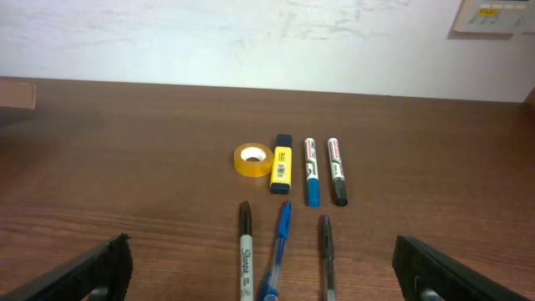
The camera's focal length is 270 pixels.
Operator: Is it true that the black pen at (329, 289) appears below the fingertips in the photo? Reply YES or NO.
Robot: YES
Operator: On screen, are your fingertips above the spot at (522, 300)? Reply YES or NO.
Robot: YES
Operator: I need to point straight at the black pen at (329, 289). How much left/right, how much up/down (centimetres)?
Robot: right 5.8 centimetres, then down 14.5 centimetres
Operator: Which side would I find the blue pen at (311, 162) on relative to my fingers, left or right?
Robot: right
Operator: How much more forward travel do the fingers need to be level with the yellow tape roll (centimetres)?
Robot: 28.3 centimetres
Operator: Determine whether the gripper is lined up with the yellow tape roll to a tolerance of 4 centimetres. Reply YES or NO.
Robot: NO
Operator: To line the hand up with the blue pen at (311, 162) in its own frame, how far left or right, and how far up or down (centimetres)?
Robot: right 6.2 centimetres, then down 10.2 centimetres
